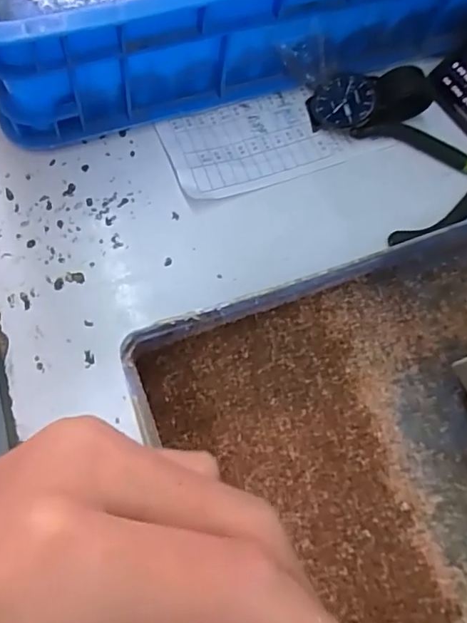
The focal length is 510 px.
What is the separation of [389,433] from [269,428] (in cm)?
5.9

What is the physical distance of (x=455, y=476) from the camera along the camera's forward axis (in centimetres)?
27.5

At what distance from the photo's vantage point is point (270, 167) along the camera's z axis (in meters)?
0.314

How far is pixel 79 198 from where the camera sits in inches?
11.55

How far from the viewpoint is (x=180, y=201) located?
0.297m

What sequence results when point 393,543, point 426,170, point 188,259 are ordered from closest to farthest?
1. point 393,543
2. point 188,259
3. point 426,170

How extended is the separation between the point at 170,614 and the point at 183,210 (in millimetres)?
214

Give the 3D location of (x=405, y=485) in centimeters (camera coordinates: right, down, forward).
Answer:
(7.8, 7.6, 27.0)

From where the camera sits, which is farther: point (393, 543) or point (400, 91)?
point (400, 91)

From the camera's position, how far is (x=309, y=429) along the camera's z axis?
0.268m

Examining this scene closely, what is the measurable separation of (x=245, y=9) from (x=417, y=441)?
23.2 centimetres

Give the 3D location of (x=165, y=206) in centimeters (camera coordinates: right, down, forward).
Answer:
(-4.1, -6.2, 29.7)

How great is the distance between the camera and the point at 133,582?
120 mm

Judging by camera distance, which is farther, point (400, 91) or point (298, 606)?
point (400, 91)

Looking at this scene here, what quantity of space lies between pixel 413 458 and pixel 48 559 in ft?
0.659

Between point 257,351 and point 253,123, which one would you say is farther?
point 253,123

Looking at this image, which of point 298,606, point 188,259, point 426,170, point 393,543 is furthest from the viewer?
point 426,170

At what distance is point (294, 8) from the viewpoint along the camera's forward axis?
260mm

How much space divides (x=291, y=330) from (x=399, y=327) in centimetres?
5.8

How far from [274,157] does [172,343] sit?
13.6 cm

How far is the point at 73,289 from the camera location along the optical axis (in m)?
0.281

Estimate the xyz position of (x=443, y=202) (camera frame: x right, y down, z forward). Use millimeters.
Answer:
(128, -69, 321)

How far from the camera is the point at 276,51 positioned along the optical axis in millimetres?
295
